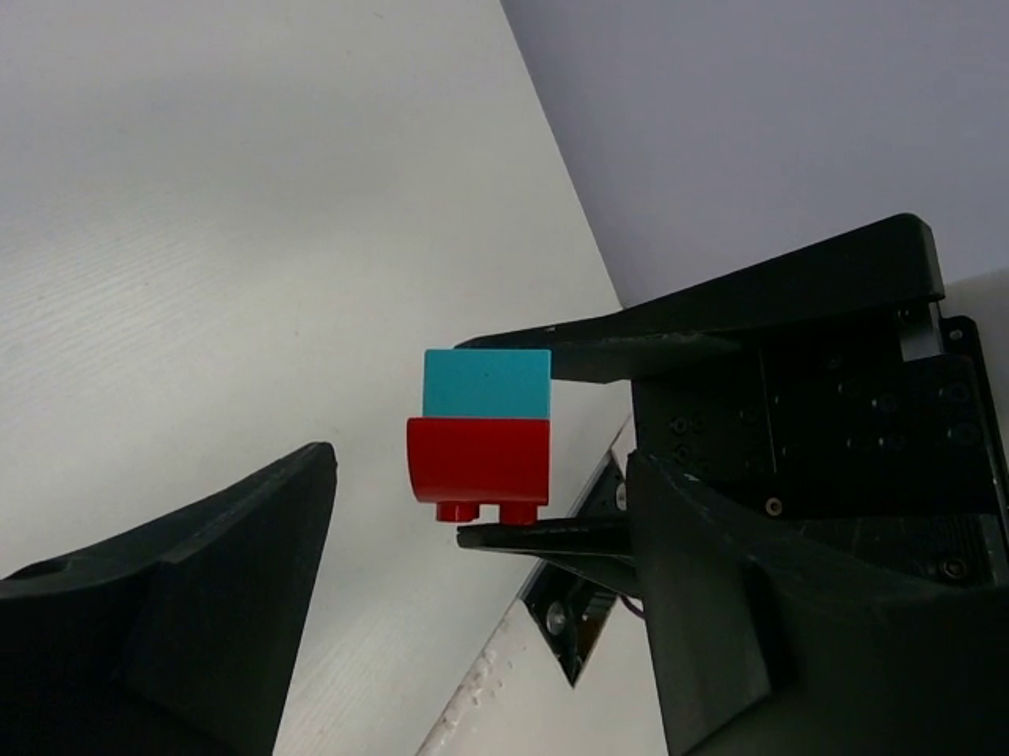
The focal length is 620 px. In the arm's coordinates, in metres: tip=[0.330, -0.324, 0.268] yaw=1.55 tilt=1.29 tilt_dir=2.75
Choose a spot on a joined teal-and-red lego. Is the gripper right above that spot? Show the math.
Joined teal-and-red lego: pixel (478, 448)
Going straight down, the gripper lands at: (475, 457)
Offset right in the picture ≈ -0.004 m
Offset up in the picture ≈ 0.002 m
Picture right, in the arm's axes = (cos(yaw), sin(yaw)) = (cos(1.55), sin(1.55)) = (0.021, 1.000)
Picture up, in the arm's axes = (-sin(yaw), cos(yaw)) = (-1.000, 0.021)
Move = offset right × picture right + offset up × picture up = -0.004 × (0.021, 1.000) + 0.002 × (-1.000, 0.021) = (-0.002, -0.004) m
Goal = tip + move = (0.330, -0.324) + (-0.002, -0.004) = (0.328, -0.328) m
Length of the move = √((-0.002)² + (-0.004)²) = 0.004 m
Lined up (within 0.02 m)? 0.004 < 0.02, so yes
